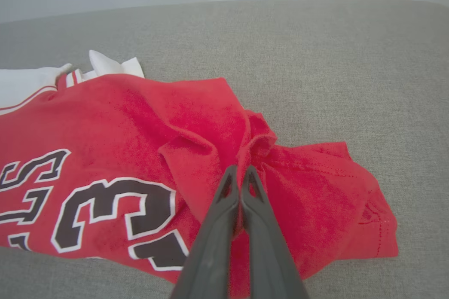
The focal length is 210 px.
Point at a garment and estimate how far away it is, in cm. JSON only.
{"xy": [122, 123], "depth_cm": 16.1}
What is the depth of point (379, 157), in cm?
16.8
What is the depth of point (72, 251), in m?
0.121
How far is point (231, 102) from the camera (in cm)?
14.6
